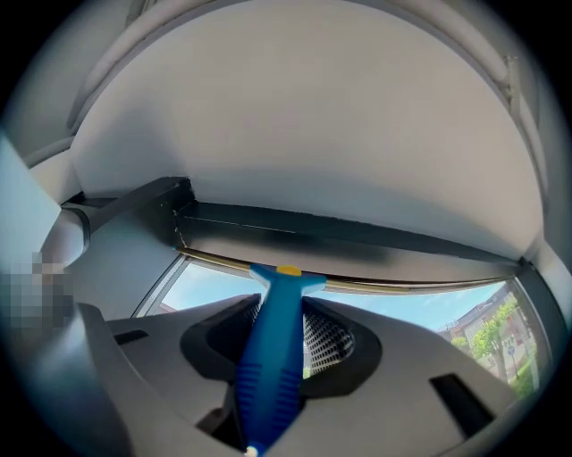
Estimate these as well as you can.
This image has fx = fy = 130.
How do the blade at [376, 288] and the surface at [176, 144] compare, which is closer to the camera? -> Of the blade at [376, 288] and the surface at [176, 144], the lower depth value goes to the surface at [176, 144].
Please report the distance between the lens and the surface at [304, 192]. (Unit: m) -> The surface at [304, 192] is at a depth of 0.171 m.
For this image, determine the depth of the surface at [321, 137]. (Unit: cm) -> From the lens, the surface at [321, 137] is about 12.8 cm away.
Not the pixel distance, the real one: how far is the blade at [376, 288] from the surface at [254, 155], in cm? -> The actual distance between the blade at [376, 288] and the surface at [254, 155] is close to 26.5 cm.
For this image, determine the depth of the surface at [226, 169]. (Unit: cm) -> The distance between the lens and the surface at [226, 169] is 16.7 cm.
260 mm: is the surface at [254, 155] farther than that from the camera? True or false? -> False.
